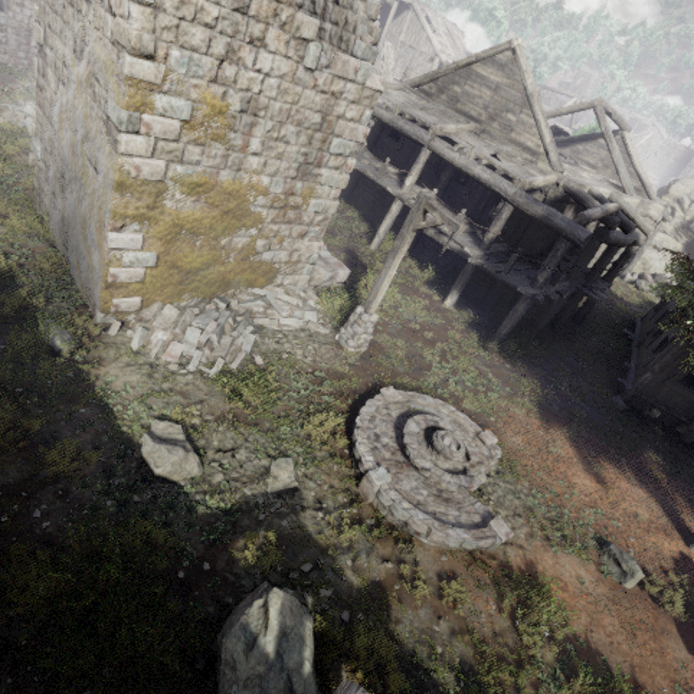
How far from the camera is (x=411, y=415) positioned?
11.3 m

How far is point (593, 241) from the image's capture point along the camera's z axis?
53.7 ft

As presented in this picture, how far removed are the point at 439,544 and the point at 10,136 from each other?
19.8 m

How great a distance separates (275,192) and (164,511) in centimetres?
769

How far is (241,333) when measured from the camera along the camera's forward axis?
12045 mm

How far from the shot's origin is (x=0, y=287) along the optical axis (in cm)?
1067

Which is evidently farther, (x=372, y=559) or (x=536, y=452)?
(x=536, y=452)

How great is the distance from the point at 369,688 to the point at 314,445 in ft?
14.6

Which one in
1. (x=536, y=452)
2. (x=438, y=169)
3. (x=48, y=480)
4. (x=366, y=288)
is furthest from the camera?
(x=438, y=169)

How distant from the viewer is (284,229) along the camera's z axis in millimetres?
12433

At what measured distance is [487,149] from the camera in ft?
55.8

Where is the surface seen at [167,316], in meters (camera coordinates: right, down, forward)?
(-4.42, -0.77, 11.26)

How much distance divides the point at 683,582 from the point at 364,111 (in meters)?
13.3

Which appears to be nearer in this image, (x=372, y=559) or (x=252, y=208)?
(x=372, y=559)

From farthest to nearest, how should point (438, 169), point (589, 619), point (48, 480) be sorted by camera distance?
point (438, 169) → point (589, 619) → point (48, 480)

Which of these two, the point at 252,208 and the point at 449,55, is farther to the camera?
the point at 449,55

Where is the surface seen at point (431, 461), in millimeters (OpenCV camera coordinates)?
(1823, 2488, 10101)

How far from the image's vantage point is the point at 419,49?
41.2 metres

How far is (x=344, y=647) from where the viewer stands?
7.12 m

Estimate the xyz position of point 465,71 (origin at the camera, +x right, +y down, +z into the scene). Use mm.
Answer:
(4885, -11412, 18951)

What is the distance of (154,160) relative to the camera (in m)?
9.07

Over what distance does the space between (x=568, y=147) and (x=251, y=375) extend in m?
28.0

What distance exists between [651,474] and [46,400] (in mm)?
15655
